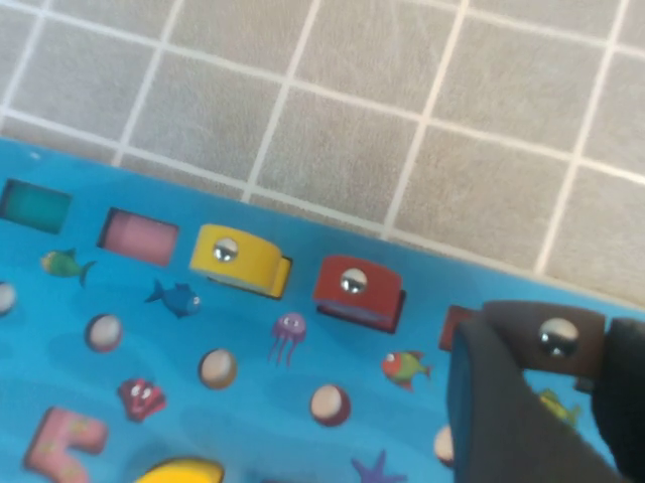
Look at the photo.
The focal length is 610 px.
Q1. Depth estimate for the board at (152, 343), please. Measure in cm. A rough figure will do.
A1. 19

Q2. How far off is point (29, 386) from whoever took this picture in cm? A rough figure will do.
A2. 19

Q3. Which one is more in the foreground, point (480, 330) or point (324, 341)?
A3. point (480, 330)

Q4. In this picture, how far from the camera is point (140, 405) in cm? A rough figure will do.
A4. 19

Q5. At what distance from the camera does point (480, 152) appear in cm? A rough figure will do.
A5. 20

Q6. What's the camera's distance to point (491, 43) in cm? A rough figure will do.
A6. 20

